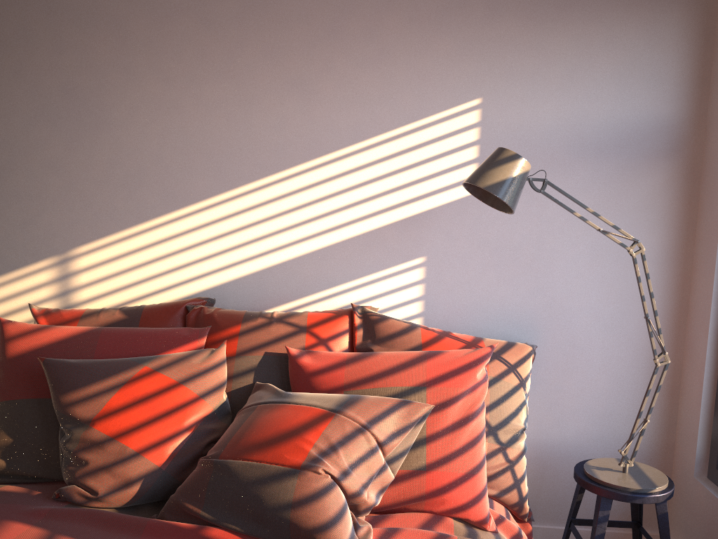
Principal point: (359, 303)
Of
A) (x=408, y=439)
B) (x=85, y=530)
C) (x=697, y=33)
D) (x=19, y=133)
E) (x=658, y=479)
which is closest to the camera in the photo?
(x=85, y=530)

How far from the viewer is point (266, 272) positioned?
2.66 meters

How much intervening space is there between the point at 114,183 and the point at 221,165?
479mm

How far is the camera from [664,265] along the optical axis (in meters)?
2.52

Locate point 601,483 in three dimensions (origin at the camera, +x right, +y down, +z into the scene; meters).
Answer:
(0.84, 0.62, 2.15)

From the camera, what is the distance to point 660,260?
251 cm

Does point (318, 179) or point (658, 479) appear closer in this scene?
point (658, 479)

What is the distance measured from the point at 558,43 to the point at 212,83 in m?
1.41

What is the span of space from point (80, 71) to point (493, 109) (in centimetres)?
173

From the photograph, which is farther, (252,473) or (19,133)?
(19,133)

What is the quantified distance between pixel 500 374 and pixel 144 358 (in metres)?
1.28

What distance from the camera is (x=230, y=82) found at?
2570 mm

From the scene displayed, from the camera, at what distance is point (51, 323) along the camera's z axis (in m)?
2.48

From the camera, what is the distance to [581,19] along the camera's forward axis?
242cm

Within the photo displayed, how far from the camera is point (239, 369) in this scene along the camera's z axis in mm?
2274

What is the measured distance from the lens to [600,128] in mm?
2470

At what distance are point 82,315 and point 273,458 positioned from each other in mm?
1251

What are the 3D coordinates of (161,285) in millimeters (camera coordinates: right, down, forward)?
(-860, -77, 2704)

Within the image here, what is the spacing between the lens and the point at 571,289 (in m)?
2.56

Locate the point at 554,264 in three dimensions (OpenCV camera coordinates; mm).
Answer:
(805, -159, 2551)

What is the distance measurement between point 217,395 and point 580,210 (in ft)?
5.23

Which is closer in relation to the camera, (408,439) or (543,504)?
(408,439)

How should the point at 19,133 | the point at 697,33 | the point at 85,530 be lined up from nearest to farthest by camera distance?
the point at 85,530
the point at 697,33
the point at 19,133
